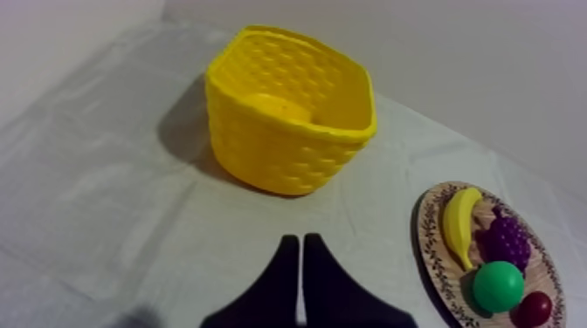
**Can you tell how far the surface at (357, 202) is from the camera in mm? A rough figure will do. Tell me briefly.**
Its depth is about 435 millimeters.

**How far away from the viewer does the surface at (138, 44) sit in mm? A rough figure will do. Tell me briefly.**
590 millimeters or so.

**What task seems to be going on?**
Possibly moving fruit between plate and basket

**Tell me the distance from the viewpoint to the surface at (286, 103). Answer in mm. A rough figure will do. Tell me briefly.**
That's 535 millimeters.

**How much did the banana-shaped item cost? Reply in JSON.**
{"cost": null, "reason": "can't tell from the photo"}

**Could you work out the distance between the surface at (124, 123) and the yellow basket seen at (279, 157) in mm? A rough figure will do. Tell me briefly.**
Approximately 229 millimeters.

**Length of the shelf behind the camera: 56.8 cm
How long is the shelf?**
The shelf is 56.8 cm long.

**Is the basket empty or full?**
Looks empty

